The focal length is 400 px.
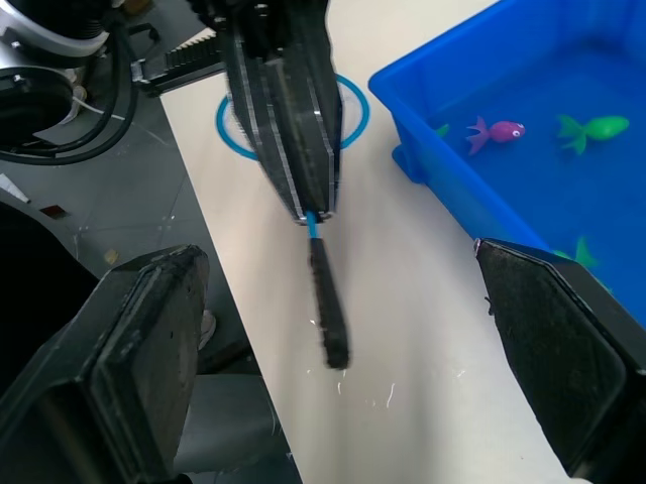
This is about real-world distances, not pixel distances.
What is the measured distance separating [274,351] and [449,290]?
0.13 meters

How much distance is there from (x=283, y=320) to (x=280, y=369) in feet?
0.12

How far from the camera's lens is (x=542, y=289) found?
0.235 feet

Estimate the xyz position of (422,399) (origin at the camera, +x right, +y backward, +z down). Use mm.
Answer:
(58, -231, 94)

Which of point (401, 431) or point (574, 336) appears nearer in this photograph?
point (574, 336)

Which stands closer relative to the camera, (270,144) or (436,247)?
(270,144)

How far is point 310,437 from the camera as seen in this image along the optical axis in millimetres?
243

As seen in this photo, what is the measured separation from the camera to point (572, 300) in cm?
6.5

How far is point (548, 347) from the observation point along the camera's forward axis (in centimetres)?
7.0

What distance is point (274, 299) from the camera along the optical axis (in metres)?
0.31

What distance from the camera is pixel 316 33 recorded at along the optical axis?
4.85 inches

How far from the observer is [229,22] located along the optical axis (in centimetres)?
12.8

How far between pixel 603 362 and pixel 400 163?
0.27 meters

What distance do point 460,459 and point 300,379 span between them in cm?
10.7

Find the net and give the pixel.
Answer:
[320, 265]

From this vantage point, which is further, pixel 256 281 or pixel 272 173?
pixel 256 281

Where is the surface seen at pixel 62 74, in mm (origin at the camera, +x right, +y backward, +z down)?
(-155, -232, -98)

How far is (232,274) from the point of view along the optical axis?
342 millimetres
